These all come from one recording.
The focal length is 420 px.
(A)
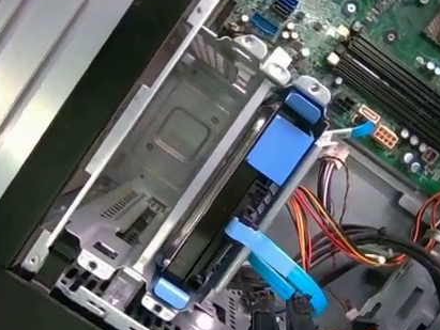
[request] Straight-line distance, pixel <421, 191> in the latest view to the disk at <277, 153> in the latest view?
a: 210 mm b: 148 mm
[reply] a: 210 mm
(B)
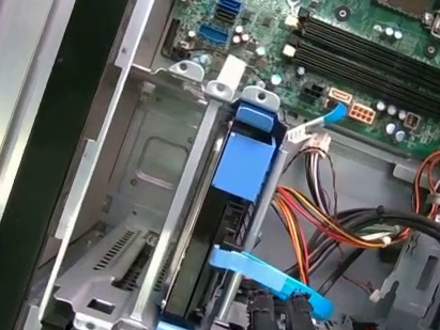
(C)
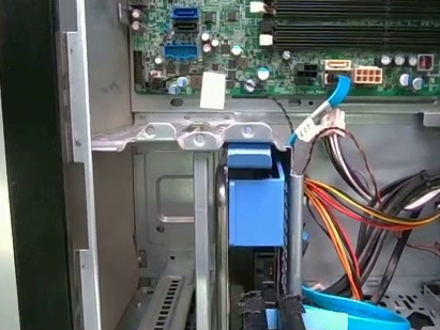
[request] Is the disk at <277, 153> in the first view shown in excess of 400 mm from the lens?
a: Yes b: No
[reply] b: No
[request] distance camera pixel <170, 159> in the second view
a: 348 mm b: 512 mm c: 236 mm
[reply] a: 348 mm
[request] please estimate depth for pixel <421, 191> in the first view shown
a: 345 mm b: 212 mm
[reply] a: 345 mm
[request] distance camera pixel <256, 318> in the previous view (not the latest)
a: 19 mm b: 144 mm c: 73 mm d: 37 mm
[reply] b: 144 mm
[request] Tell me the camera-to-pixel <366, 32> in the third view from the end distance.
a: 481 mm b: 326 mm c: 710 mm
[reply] b: 326 mm
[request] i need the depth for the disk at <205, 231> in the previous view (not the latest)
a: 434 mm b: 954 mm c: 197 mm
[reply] c: 197 mm
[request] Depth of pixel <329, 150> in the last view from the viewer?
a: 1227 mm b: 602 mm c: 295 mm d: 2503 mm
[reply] c: 295 mm
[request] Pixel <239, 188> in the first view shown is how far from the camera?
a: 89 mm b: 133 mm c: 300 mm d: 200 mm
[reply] d: 200 mm
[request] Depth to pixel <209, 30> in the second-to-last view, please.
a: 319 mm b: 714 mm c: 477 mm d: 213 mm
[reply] a: 319 mm
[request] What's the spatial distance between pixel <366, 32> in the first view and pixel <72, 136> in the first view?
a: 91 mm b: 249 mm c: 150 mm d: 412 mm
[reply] b: 249 mm
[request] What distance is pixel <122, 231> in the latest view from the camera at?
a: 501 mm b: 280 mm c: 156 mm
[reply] b: 280 mm
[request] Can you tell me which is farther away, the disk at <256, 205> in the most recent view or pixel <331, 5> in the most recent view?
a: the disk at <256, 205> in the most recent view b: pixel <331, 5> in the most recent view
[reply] b: pixel <331, 5> in the most recent view
